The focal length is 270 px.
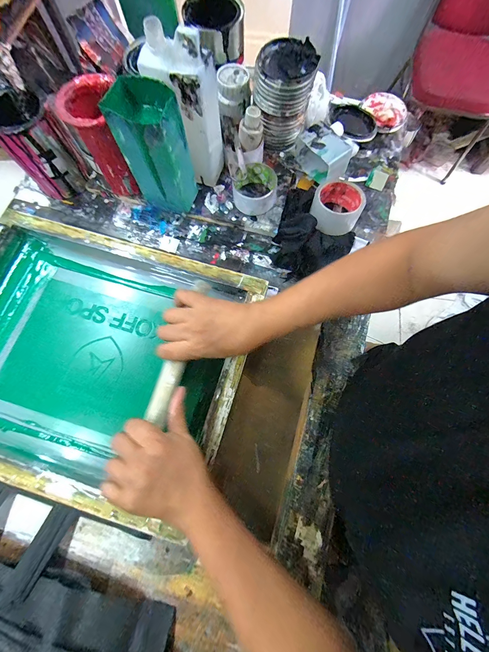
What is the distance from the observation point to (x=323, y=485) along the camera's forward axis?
0.411m

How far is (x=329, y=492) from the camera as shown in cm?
40.8

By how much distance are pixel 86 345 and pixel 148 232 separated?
0.245m

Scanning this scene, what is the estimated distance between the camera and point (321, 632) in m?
0.254

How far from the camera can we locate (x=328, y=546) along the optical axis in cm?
38.5

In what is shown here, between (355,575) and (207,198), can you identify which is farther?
(207,198)

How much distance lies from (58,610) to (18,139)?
2.255ft

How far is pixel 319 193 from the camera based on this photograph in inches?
20.00

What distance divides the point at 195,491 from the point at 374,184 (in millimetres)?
642

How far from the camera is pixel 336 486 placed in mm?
408

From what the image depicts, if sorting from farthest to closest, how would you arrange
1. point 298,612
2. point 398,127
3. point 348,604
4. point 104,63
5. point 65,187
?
point 398,127, point 65,187, point 104,63, point 348,604, point 298,612

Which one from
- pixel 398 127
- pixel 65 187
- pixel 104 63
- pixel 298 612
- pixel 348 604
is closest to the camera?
pixel 298 612

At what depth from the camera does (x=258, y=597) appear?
270 mm

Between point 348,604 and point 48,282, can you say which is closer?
point 348,604

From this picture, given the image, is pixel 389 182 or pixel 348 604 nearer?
pixel 348 604

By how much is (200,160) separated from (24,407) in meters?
0.516

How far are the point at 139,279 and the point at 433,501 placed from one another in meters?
0.562

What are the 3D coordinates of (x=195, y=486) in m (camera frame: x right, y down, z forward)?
(-0.054, 0.179, 0.302)

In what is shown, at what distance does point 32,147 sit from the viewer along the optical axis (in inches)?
17.92

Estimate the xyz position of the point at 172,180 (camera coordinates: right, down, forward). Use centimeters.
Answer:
(-12.0, -24.4, 45.4)

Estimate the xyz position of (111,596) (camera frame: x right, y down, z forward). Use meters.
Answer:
(-0.178, 0.364, 0.364)

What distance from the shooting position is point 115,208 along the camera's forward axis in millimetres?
553

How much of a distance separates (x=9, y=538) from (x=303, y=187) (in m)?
0.780
